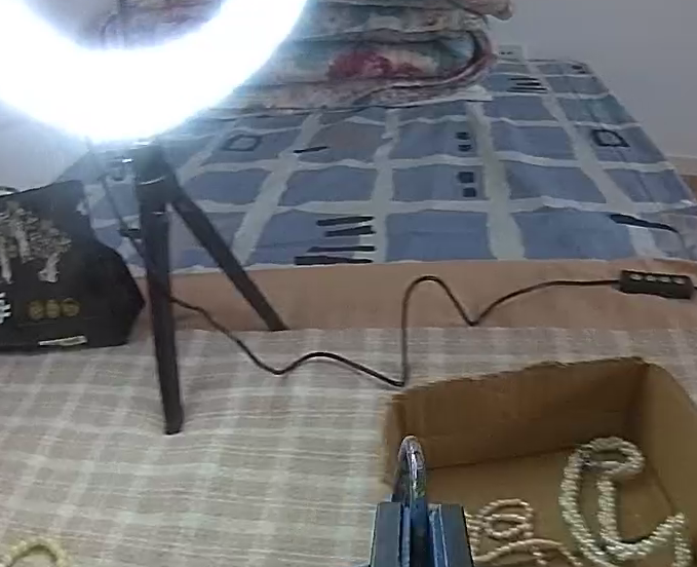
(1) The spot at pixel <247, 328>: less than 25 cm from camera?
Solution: No.
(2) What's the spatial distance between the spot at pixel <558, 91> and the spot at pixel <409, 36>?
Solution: 34.3 cm.
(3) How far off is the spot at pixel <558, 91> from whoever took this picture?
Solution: 118.3 cm.
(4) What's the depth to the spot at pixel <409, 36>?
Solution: 105.4 cm.
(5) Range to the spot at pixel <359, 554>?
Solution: 32.8 cm.
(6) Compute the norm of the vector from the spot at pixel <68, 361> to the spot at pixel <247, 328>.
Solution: 16.6 cm.
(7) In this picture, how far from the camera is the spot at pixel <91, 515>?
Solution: 36.8 cm.
